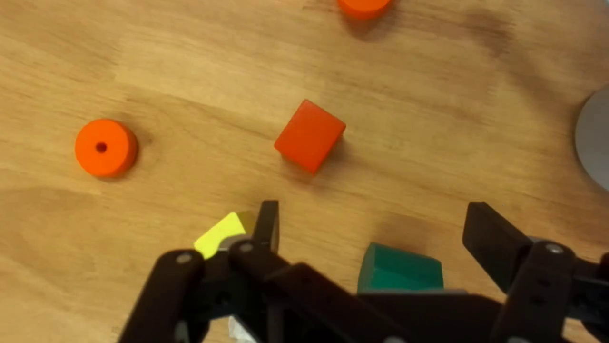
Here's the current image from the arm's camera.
Determine whether the green block at pixel (402, 269) or point (549, 122) is closer to the camera. The nearer one is the green block at pixel (402, 269).
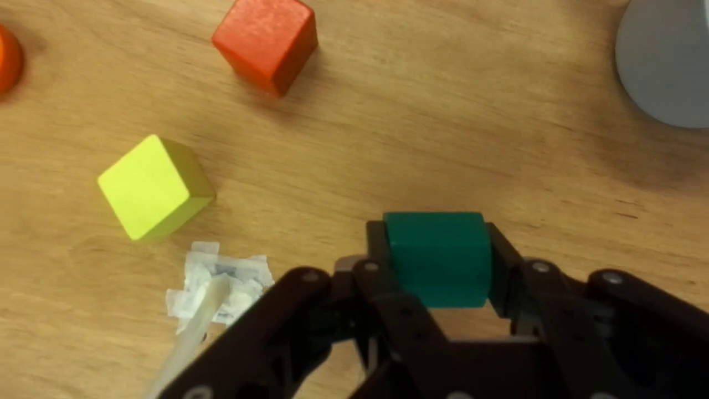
Determine whether the green block at pixel (438, 260) or point (311, 72) is closer to the camera. The nearer one is the green block at pixel (438, 260).
